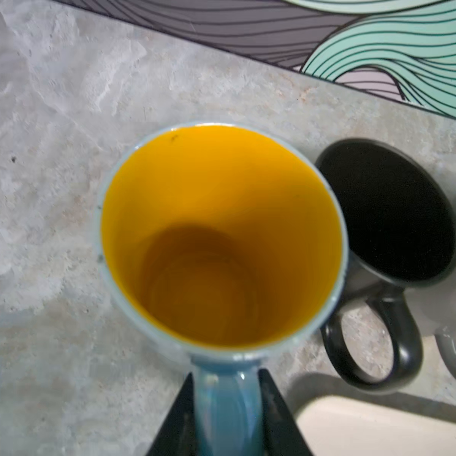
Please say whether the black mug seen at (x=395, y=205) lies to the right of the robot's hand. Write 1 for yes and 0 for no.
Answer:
1
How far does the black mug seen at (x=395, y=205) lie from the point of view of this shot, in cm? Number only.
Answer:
16.0
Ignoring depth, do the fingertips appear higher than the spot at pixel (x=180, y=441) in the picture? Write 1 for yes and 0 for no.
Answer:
1
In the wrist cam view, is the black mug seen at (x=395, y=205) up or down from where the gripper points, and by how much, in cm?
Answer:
up by 3.0
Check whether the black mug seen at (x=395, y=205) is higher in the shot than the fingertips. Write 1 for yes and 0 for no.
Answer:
1
